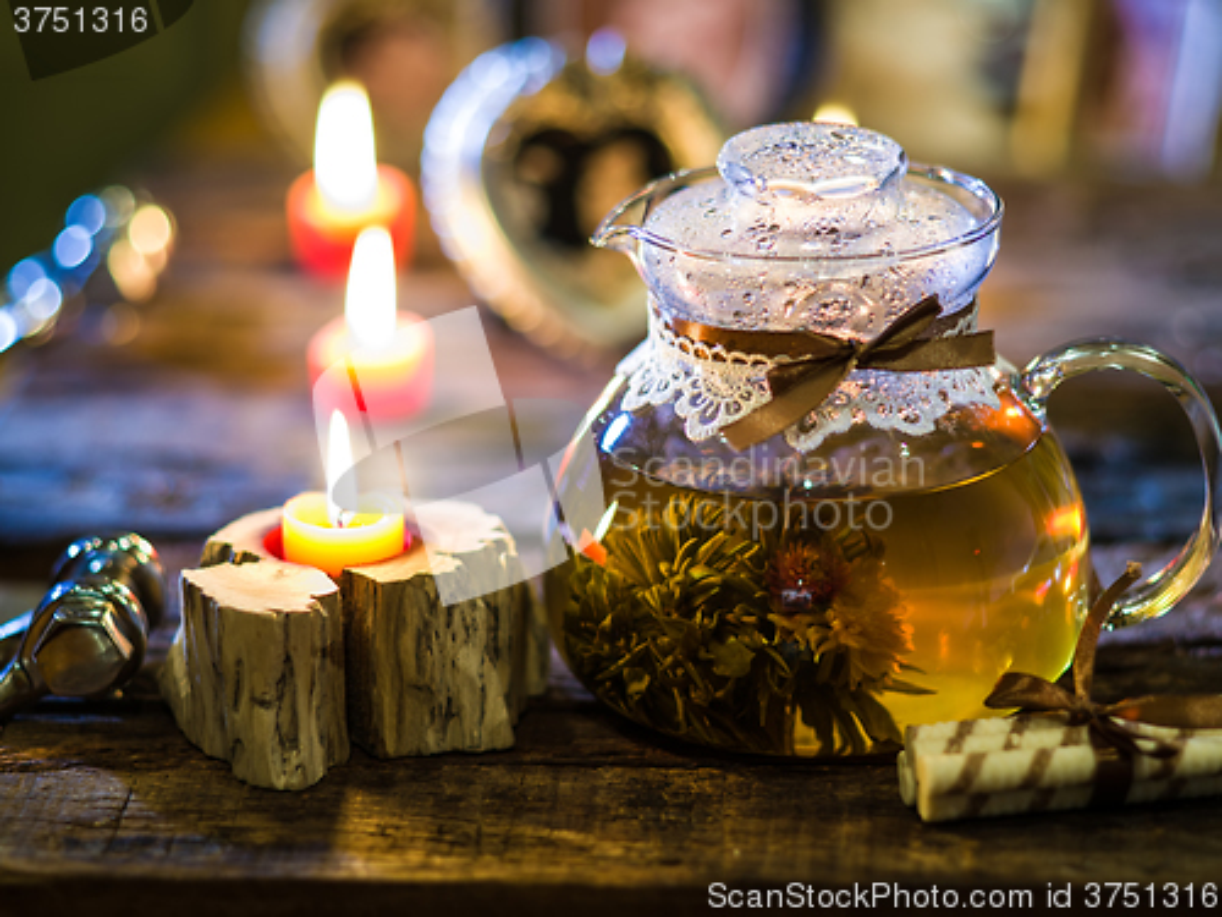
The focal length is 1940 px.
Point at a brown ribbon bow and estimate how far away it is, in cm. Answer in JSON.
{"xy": [834, 363], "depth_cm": 48.5}
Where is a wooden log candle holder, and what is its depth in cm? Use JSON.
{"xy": [353, 649], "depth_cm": 51.3}
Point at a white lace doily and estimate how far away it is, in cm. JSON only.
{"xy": [744, 387], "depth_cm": 49.4}
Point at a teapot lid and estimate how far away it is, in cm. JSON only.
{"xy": [810, 199], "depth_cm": 49.1}
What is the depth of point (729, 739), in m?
0.503
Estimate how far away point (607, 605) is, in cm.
50.3
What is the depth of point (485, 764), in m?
0.516
